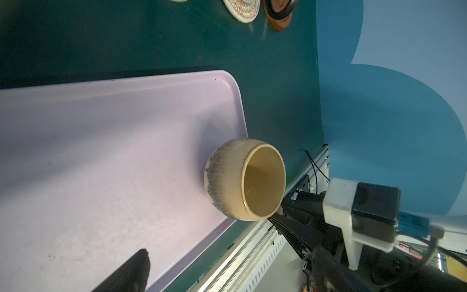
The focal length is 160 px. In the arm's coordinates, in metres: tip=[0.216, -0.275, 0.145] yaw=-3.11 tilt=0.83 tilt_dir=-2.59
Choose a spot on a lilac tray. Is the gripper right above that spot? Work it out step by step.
Lilac tray: pixel (107, 147)
Going straight down, the gripper lands at: (149, 198)
Offset right in the image: about -0.036 m
Offset up in the image: about 0.055 m
Image right, in the arm's axes = (cos(yaw), sin(yaw)) = (cos(-3.11), sin(-3.11)) = (-1.000, -0.032)
Image up, in the arm's axes = (-sin(yaw), cos(yaw)) = (0.032, -1.000)
Move = offset right * image right + offset up * image up = -0.036 * (-1.000, -0.032) + 0.055 * (0.032, -1.000) = (0.038, -0.054) m
New position = tip + move = (0.216, -0.275) + (0.038, -0.054) = (0.254, -0.329) m
Distance to move = sqrt(0.038^2 + (-0.054)^2) = 0.066 m
Lined up (within 0.02 m)? 0.066 >= 0.02, so no
